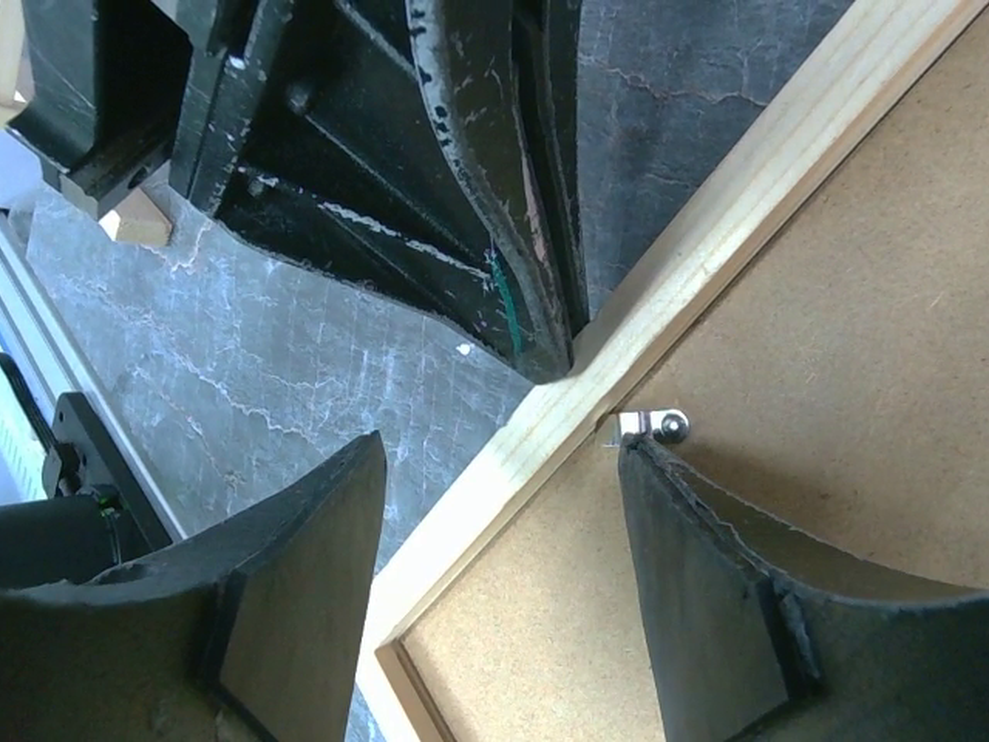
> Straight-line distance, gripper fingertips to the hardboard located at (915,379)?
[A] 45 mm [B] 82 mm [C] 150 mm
[B] 82 mm
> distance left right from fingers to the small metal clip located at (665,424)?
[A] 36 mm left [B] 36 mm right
[B] 36 mm right
